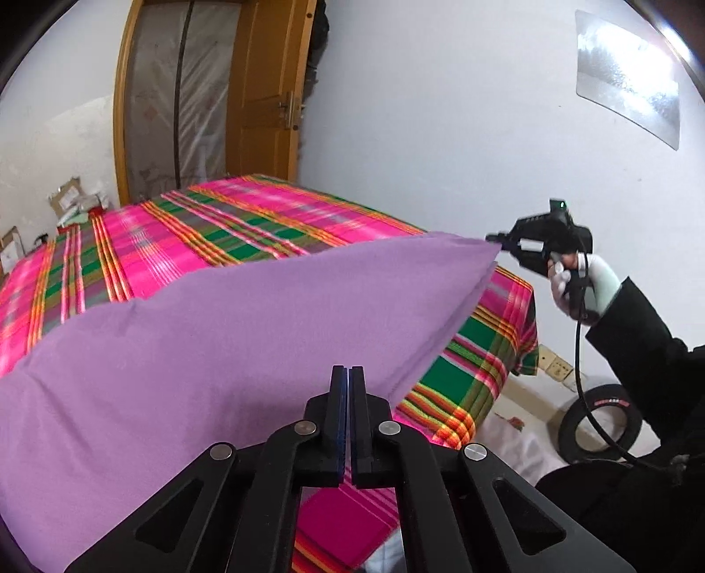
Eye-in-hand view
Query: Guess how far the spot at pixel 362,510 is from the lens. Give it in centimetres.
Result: 11.7
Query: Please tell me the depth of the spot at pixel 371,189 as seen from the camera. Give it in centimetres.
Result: 114.3
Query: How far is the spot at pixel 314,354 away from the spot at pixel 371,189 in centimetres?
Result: 110.4
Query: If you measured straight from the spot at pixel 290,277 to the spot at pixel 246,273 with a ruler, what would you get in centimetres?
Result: 4.3
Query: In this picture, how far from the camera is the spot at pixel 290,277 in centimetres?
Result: 24.8
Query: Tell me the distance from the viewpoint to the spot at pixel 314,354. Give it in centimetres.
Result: 18.9
